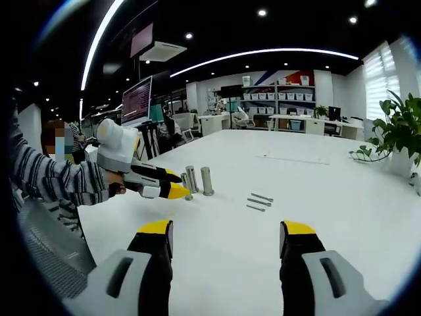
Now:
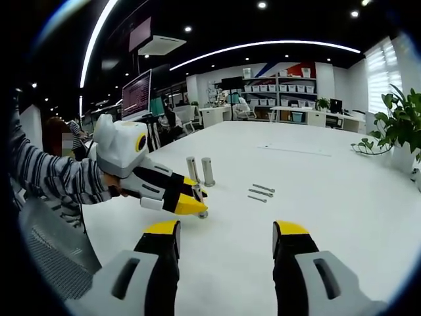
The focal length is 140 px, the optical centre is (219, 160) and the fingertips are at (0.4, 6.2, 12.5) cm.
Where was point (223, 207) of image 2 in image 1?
[222, 215]
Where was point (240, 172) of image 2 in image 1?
[239, 181]
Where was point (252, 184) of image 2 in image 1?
[250, 193]
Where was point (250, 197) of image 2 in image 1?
[249, 207]
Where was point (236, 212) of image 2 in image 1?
[234, 221]
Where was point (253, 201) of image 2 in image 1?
[251, 210]
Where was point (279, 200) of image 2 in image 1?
[277, 208]
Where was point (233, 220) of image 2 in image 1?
[232, 228]
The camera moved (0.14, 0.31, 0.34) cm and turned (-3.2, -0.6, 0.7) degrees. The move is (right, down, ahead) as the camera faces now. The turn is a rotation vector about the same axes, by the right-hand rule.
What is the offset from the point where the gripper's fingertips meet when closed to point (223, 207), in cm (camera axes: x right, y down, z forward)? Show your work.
Match in image 1: (222, 215)
Lens distortion: small
Without the rotation = (222, 215) rotated by (3.2, 0.6, -0.7) degrees = (224, 206)
Parallax in x = 224 - 223 = 1 px, too small to triangulate
Estimated depth ~ 24.8 cm
Right of the camera ~ 0.9 cm
Down from the camera ~ 8.5 cm
Offset = (right, down, depth) - fingertips = (0.9, 8.5, 24.8) - (0.4, 6.2, 12.5) = (0.5, 2.3, 12.3) cm
Between the fingers? no
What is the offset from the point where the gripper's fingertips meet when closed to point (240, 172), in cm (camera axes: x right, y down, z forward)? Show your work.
Match in image 1: (239, 181)
Lens distortion: small
Without the rotation = (239, 181) rotated by (3.2, 0.6, -0.7) degrees = (241, 173)
Parallax in x = 241 - 240 = 1 px, too small to triangulate
Estimated depth ~ 36.3 cm
Right of the camera ~ 5.6 cm
Down from the camera ~ 2.9 cm
Offset = (right, down, depth) - fingertips = (5.6, 2.9, 36.3) - (0.4, 6.2, 12.5) = (5.2, -3.3, 23.8) cm
Between the fingers? no
